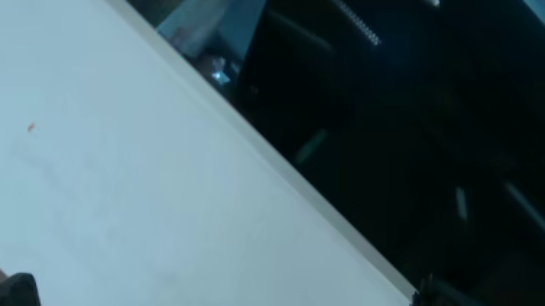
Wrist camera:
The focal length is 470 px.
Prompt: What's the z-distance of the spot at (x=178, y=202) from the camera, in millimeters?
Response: 628 millimeters, roughly.

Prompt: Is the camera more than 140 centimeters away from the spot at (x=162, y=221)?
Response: No

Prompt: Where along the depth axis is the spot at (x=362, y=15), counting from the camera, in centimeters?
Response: I'd estimate 70.1 centimeters.

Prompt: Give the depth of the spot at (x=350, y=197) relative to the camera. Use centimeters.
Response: Its depth is about 72.2 centimeters.

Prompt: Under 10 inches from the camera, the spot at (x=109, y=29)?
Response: No

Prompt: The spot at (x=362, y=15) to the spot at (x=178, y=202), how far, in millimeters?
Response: Estimated: 382 millimeters.

